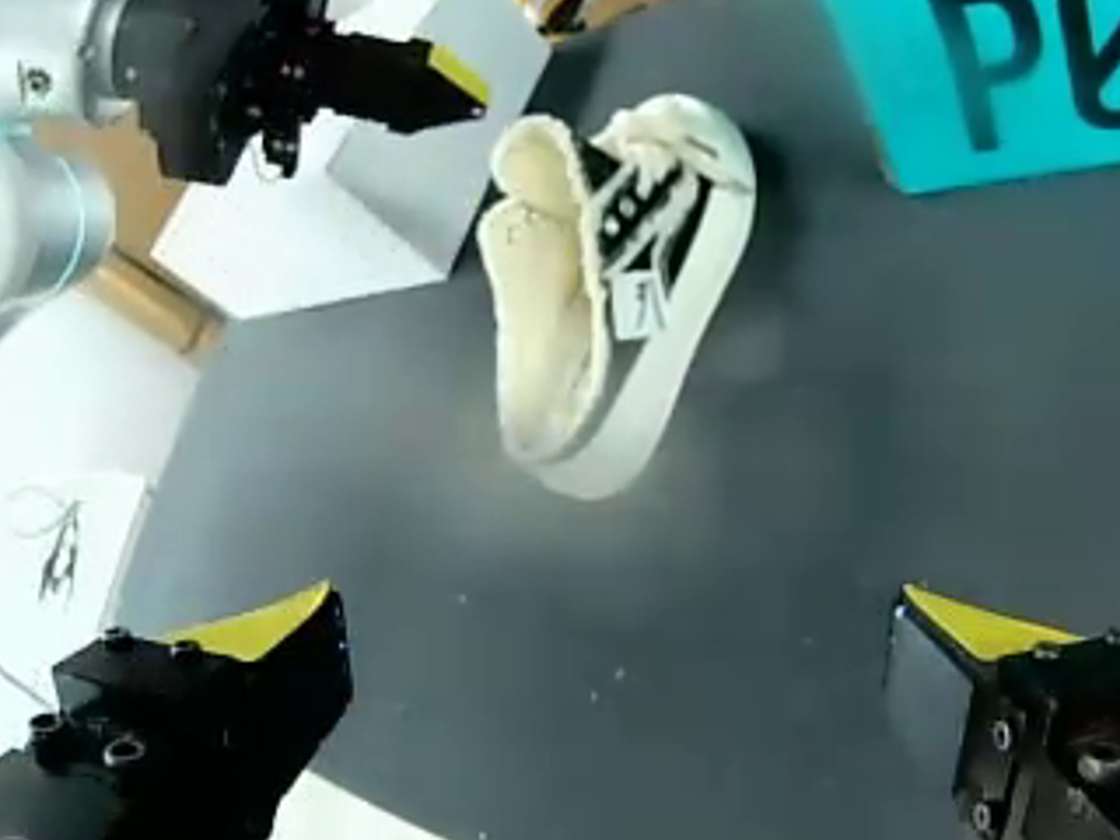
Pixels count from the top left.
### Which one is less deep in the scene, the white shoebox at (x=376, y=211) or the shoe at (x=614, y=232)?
shoe

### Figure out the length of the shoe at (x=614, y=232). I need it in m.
0.22

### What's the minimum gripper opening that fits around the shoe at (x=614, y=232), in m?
0.13

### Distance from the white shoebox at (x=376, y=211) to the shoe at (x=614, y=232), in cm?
24

